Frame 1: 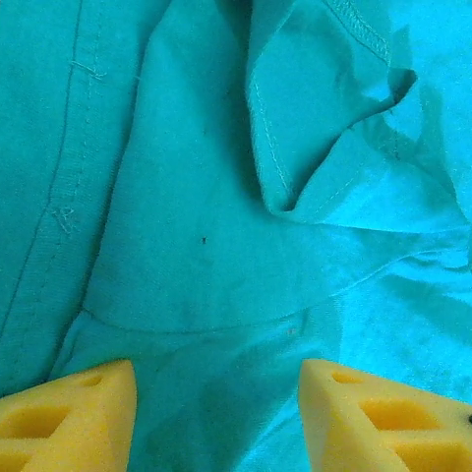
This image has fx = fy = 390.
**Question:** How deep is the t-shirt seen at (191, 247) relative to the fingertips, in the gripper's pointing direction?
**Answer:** 1.6 centimetres in the pointing direction.

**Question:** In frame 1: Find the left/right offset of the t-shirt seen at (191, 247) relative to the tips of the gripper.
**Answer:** Roughly 0.6 centimetres left for the t-shirt seen at (191, 247).

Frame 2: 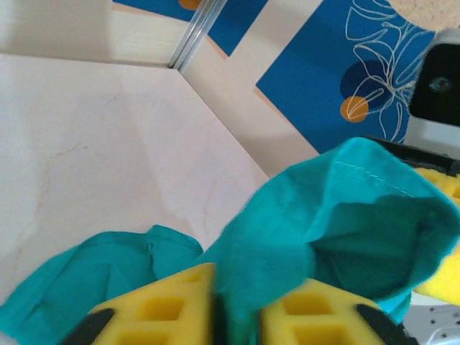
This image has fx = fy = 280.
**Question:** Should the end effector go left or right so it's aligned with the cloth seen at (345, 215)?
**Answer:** Should be right.

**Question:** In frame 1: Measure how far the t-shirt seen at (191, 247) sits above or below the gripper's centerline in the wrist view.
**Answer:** Go 2.7 centimetres up.

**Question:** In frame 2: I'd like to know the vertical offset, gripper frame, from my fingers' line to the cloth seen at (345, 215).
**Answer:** Go 1.0 centimetres up.

